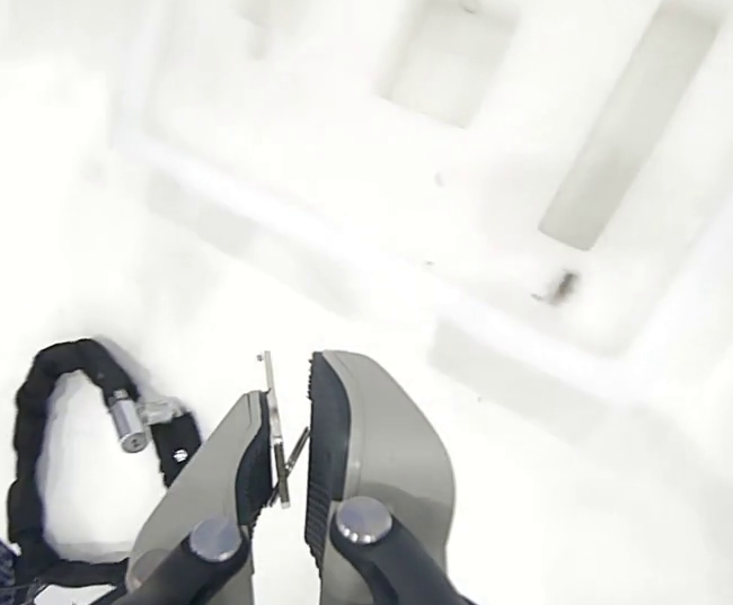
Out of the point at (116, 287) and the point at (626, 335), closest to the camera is the point at (626, 335).
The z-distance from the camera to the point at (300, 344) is 33.0 cm.
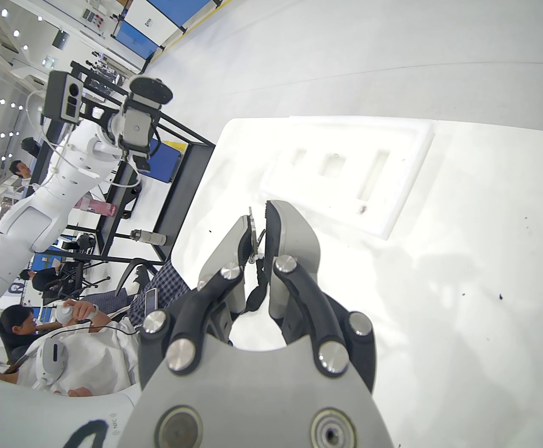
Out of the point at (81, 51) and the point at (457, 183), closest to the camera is the point at (457, 183).
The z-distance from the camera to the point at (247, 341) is 47.5 cm.
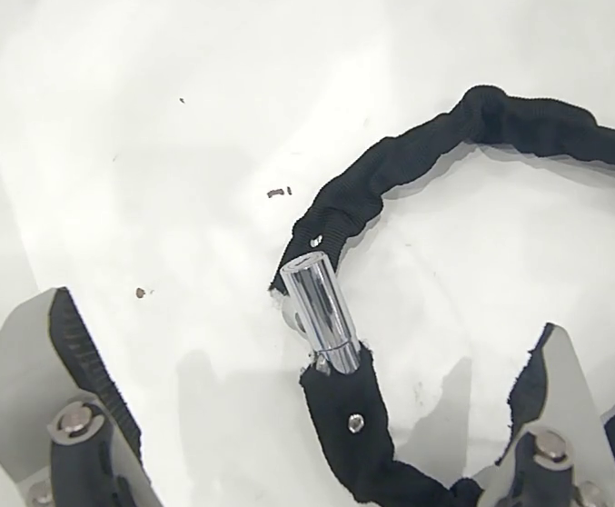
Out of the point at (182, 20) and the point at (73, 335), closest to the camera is the point at (73, 335).
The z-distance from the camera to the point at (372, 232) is 20.7 cm.
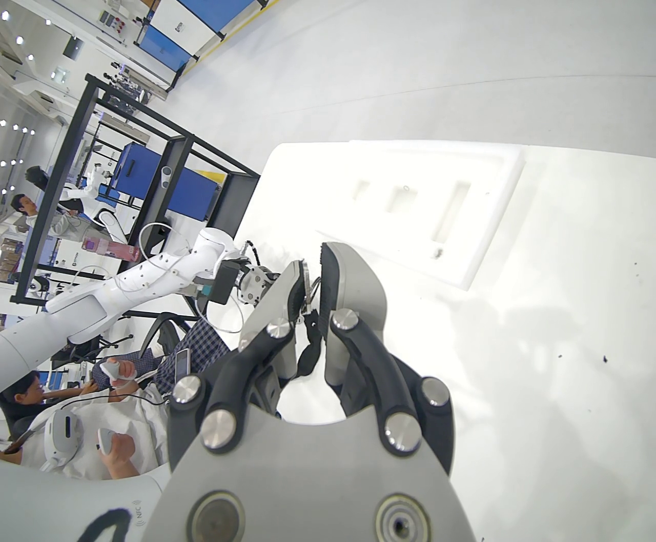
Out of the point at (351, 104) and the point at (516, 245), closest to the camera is the point at (516, 245).
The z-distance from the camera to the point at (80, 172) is 339.5 cm.
